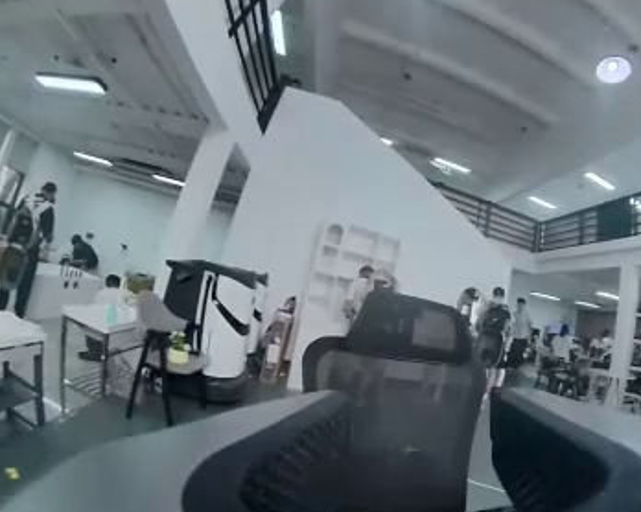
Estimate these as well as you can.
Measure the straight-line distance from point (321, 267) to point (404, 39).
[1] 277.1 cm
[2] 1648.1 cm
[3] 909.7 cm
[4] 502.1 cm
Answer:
[4]
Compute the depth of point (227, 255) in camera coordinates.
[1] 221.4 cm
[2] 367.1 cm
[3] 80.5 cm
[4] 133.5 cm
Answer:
[2]
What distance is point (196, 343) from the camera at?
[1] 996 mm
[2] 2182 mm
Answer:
[2]
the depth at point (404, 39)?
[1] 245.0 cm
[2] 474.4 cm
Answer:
[2]
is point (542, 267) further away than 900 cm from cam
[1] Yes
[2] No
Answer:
[2]
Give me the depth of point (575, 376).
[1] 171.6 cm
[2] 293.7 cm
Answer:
[2]
